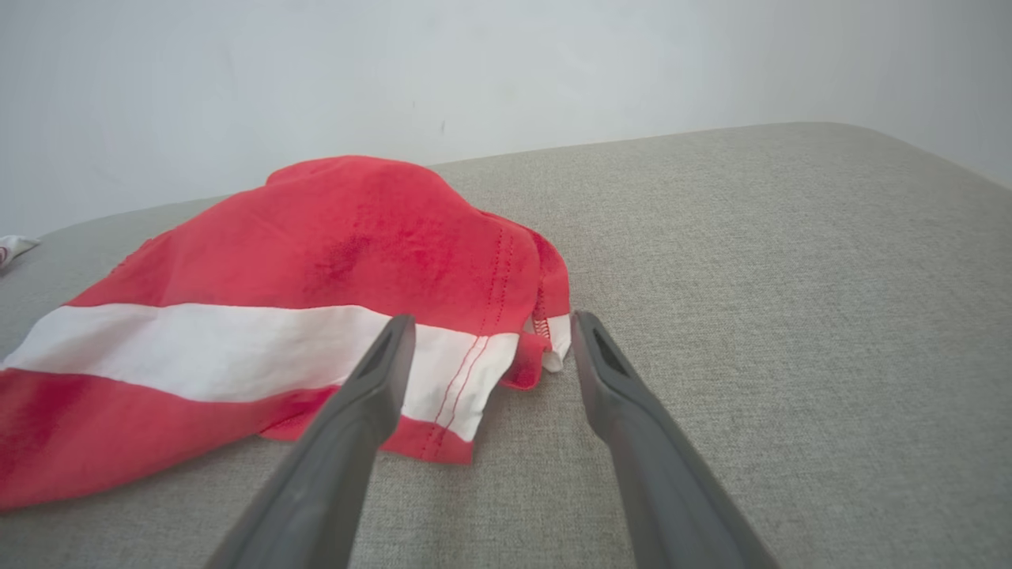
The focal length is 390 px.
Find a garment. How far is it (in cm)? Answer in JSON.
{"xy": [315, 269], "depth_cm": 15.4}
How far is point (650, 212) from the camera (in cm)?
26.5
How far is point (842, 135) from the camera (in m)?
0.361
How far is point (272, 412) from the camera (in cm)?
16.2
